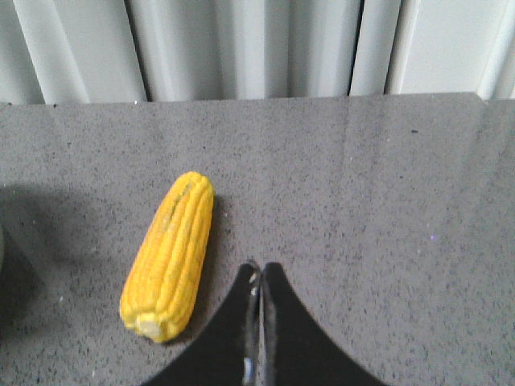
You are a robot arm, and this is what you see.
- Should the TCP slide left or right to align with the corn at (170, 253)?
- Left
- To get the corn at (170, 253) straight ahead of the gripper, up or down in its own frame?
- Down
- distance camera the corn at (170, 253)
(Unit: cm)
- Around 28.1 centimetres
